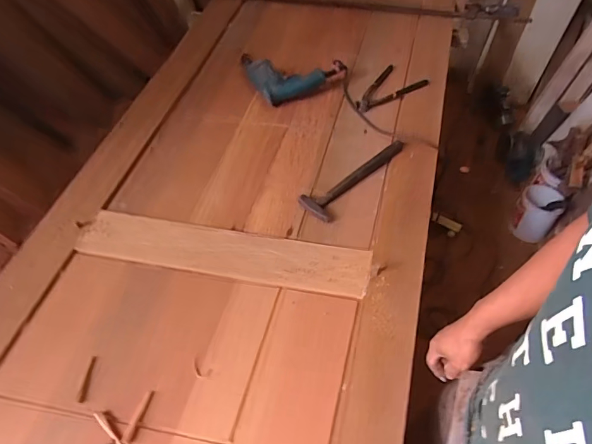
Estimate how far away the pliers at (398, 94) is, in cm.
114.7
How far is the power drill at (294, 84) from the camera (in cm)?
114.0
